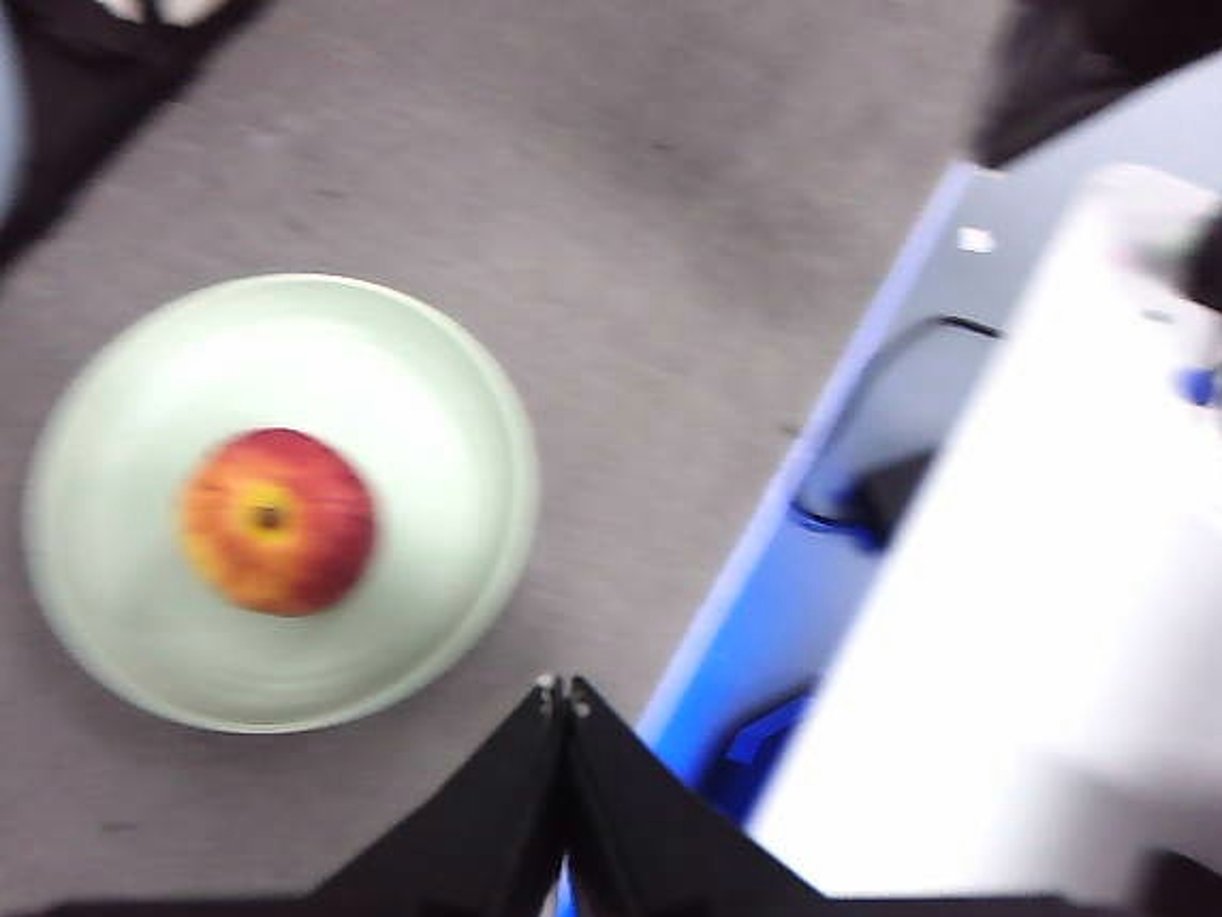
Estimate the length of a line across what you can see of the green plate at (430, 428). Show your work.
Physical span ≈ 19.4 cm
Edge pixels: (280, 274), (280, 732)
Span in the image = 732 - 274 = 458 px
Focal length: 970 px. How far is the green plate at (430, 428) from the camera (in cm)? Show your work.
Depth = focal length * physical span / span in the image = 970 * 19.4 / 458 = 41.1 cm
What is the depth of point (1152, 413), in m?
0.412
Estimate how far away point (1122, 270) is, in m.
0.435
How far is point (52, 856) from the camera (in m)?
0.371
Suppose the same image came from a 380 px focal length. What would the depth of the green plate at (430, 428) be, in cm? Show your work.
Depth = focal length * physical span / span in the image = 380 * 19.4 / 458 = 16.1 cm
